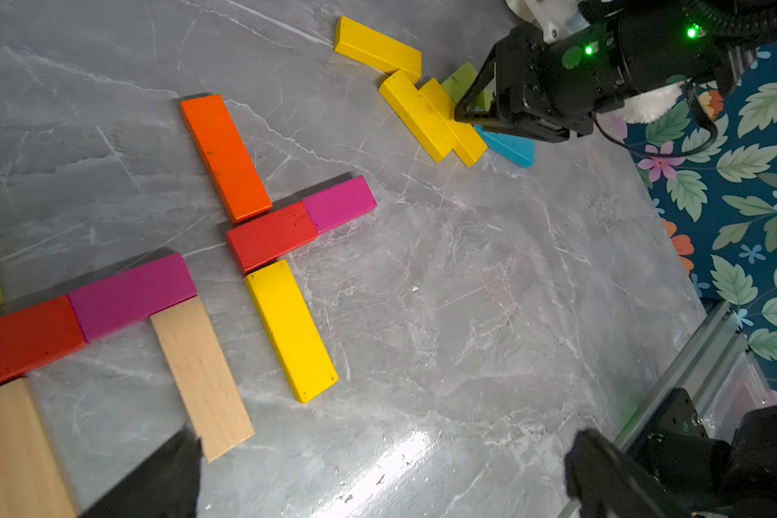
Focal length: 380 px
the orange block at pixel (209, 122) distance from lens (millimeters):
278
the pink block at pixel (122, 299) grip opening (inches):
1
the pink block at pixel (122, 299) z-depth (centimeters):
23
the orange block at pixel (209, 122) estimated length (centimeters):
9
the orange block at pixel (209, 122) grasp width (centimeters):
3
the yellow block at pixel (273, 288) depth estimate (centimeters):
27
